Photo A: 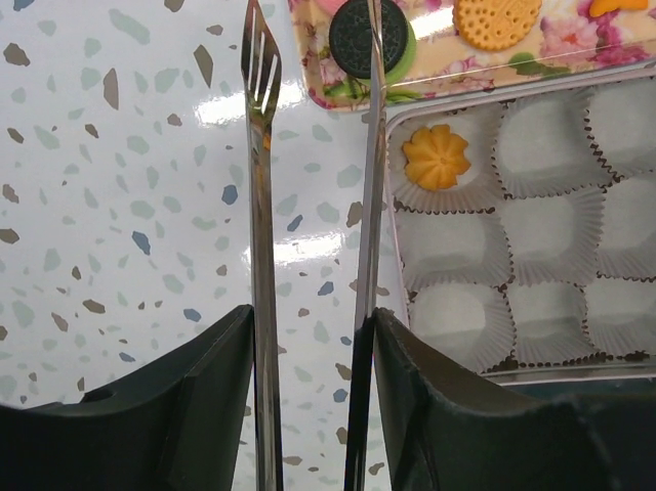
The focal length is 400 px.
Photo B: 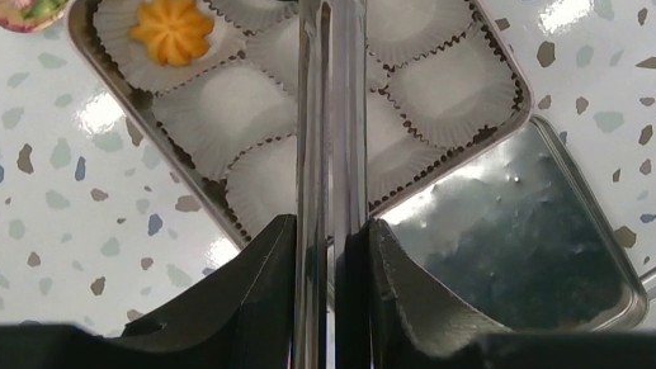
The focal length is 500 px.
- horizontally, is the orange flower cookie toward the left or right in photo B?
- Left.
